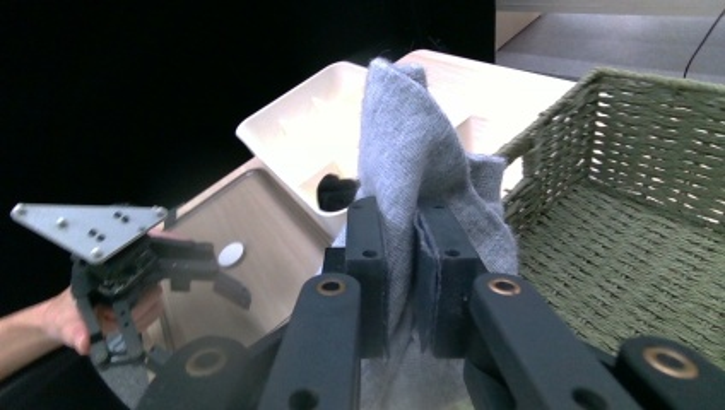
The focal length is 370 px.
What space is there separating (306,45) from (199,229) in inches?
41.93

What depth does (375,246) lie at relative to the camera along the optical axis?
7.9 centimetres

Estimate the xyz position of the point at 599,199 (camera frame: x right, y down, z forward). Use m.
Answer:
(0.218, -0.004, 0.339)

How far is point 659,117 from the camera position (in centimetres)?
27.3

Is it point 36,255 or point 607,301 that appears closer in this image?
point 607,301

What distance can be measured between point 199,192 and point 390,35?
100.4 cm

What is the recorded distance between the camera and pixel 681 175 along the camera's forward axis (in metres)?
0.29

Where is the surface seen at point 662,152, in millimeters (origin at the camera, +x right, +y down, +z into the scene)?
(234, -39, 286)

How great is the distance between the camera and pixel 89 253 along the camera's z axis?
0.869ft

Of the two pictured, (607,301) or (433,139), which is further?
(607,301)

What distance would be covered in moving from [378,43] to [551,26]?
932 mm

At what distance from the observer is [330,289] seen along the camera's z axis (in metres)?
0.07

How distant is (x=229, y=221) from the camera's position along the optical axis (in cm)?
51.5

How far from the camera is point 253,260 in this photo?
1.448 ft

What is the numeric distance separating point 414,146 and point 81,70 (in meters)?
1.29

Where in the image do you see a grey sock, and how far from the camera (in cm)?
(419, 163), 9.9 cm

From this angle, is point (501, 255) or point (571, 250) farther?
point (571, 250)

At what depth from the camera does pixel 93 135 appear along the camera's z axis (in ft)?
3.68
